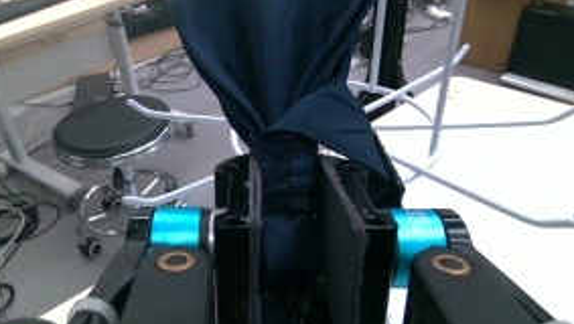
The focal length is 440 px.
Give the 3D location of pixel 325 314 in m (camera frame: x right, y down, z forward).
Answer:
(0.008, 0.031, 0.090)

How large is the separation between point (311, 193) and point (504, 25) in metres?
2.355

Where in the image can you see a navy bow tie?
(280, 59)

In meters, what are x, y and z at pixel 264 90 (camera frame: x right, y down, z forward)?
(-0.005, -0.015, 0.090)

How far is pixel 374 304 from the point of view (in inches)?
3.08

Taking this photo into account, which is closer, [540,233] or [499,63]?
[540,233]

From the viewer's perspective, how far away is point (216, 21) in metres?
0.094

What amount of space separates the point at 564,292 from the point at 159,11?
266.8cm

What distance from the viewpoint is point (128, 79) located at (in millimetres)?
1898

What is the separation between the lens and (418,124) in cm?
63.3

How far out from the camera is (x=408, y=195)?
499 mm

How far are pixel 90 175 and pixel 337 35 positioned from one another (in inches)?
66.14

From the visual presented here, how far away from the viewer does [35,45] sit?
160.4 centimetres

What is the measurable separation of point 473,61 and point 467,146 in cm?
193.6

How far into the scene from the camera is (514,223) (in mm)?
459

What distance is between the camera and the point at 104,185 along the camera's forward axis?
1.395 m

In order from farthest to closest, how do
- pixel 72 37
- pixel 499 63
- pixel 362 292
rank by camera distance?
pixel 499 63
pixel 72 37
pixel 362 292

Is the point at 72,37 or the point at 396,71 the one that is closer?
the point at 396,71
